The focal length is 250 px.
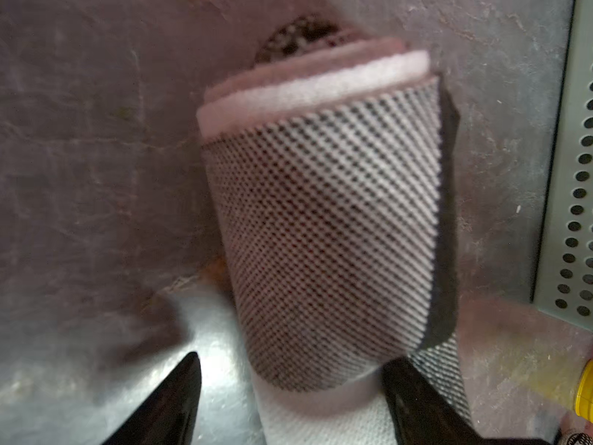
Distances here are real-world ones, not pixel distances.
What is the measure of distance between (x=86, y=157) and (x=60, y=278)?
0.127 ft

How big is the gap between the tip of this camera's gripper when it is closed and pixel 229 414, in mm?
52

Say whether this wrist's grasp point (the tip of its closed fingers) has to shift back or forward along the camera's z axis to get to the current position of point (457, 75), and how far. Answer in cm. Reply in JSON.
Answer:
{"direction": "forward", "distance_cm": 7.0}

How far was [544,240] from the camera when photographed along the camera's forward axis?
259 mm

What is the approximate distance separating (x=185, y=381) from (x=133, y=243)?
0.160ft

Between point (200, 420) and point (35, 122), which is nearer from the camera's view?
point (35, 122)

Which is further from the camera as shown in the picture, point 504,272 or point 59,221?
point 504,272

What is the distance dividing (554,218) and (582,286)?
6.2cm

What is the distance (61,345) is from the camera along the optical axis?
0.084m

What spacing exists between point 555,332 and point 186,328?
1.461 ft

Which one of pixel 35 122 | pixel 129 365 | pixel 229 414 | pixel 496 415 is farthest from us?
pixel 496 415

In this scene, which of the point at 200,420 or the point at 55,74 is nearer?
the point at 55,74

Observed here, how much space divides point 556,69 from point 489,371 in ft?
0.896

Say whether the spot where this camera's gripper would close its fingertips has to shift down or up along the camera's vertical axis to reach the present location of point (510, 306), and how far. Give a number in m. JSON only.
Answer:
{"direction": "down", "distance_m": 0.029}

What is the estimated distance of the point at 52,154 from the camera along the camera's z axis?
77 millimetres

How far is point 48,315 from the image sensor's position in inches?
3.20

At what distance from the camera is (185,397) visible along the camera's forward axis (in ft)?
0.267

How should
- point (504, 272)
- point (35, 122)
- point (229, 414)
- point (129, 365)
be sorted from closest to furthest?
point (35, 122) → point (129, 365) → point (229, 414) → point (504, 272)

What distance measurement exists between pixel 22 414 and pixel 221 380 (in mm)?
66

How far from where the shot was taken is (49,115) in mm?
76

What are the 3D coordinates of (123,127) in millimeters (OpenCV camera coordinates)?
(-60, -31, 85)

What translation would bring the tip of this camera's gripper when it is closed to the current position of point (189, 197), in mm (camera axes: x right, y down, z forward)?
(-41, -59, 2)

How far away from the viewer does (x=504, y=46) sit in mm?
188

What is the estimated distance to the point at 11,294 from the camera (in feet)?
0.251

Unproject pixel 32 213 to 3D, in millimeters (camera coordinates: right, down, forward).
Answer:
(-83, -3, 76)

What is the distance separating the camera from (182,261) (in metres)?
0.099

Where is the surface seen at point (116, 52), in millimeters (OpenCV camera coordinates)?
(-60, -53, 81)
